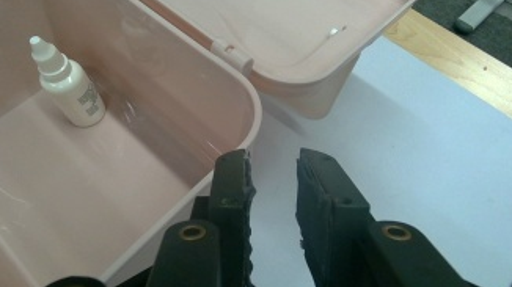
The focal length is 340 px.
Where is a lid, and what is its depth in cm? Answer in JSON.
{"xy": [299, 18], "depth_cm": 21.7}
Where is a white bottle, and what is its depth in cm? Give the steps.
Position in the image: (65, 82)
Edges: (32, 37), (96, 123)
Size in the image = √((96 − 32)² + (123 − 37)²) = 107 px
Actual size ≈ 8.1 cm
Depth = focal length × actual size / size in the image = 340 × 8.1 / 107 = 25.7 cm
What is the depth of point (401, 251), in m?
0.063
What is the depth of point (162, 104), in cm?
25.6
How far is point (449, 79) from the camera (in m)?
0.313
